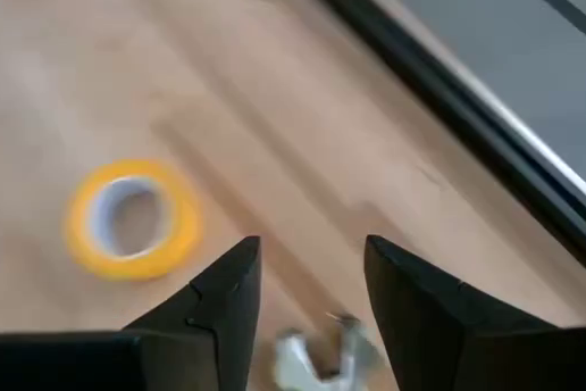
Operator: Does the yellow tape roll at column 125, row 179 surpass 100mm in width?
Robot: no
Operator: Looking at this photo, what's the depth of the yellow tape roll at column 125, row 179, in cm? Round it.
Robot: roughly 19cm
